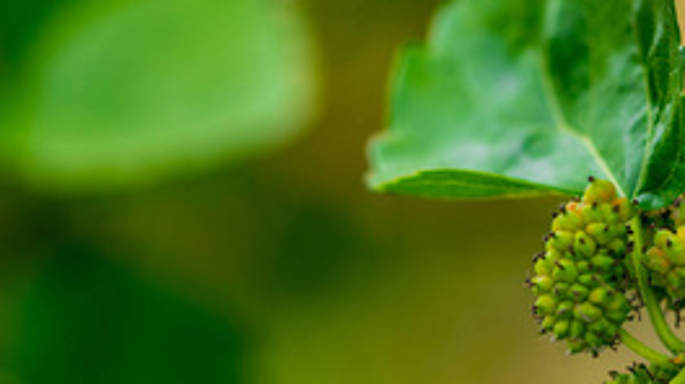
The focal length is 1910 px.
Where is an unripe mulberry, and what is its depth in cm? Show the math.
Location: (585, 271)
Endpoints: (572, 351), (598, 182)
Size in the image = √((598 - 572)² + (351 - 182)²) = 171 px
Actual size ≈ 1.4 cm
Depth = focal length × actual size / size in the image = 1910 × 1.4 / 171 = 15.6 cm
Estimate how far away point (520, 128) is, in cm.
19.7
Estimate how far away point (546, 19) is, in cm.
19.7
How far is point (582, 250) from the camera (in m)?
0.160
